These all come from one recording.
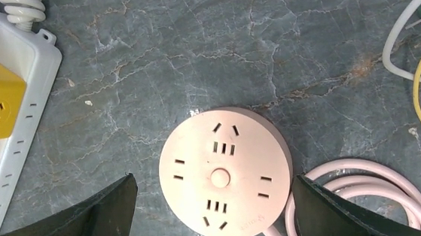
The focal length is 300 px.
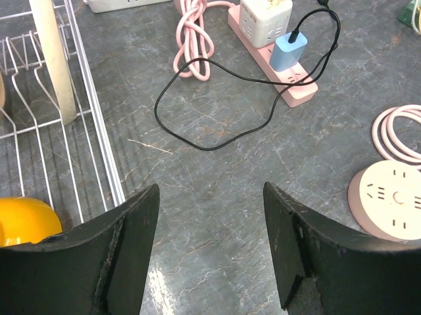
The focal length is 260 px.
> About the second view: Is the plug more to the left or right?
right
